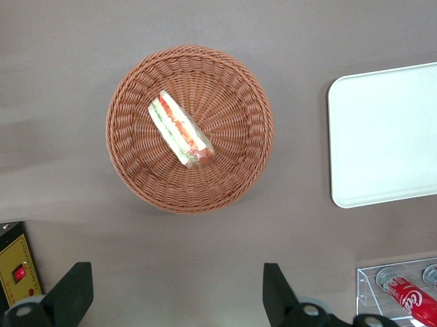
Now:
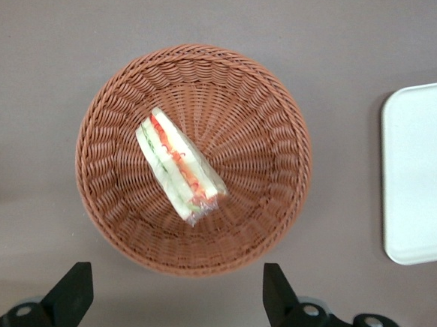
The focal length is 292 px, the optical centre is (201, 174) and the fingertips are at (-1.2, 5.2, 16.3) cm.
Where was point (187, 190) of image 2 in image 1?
[186, 146]
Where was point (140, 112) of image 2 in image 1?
[150, 94]
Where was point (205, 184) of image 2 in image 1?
[198, 142]
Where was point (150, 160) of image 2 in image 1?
[159, 127]
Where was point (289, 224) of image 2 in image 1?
[258, 175]
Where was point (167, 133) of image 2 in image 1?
[171, 108]
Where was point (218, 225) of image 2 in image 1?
[208, 178]
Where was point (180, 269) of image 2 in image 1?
[180, 208]
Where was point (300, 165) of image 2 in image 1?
[265, 132]
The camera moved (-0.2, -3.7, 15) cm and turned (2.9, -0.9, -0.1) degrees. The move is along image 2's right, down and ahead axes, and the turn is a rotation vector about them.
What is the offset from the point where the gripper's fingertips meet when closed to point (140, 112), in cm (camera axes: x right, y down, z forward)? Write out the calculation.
In image 1: (150, 94)
Lens distortion: small, but the shift is too small to rely on once the turn is undone
Depth by eye ≈ 38.6 cm
Right of the camera ≈ -8.2 cm
Down from the camera ≈ -8.1 cm
Offset = (right, down, depth) - fingertips = (-8.2, -8.1, 38.6) - (-1.2, 5.2, 16.3) = (-7.0, -13.3, 22.3) cm
Between the fingers? no
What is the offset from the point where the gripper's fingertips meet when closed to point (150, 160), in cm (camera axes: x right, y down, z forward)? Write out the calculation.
In image 1: (159, 127)
Lens distortion: small
Without the rotation = (159, 127) rotated by (-2.9, 0.9, 0.1) degrees = (164, 142)
Shift in y = 142 - 160 = -18 px
Pixels from centre = 142 - 174 = -32 px
Depth = (focal length · move down - pixels from centre · move ahead) / shift = (292 · (-3.7) - (-32) · 15) / (-18) = (-1080.4 - (-480)) / (-18) = -600.4 / (-18) = 33.4 cm
Right of the camera = (x - centre x) · depth / focal length = (150 - 201) · 33.4 / 292 = -5.8 cm
Down from the camera = (y - centre y) · depth / focal length = (160 - 174) · 33.4 / 292 = -1.6 cm
Offset = (right, down, depth) - fingertips = (-5.8, -1.6, 33.4) - (-1.2, 5.2, 16.3) = (-4.6, -6.8, 17.1) cm
Between the fingers? no
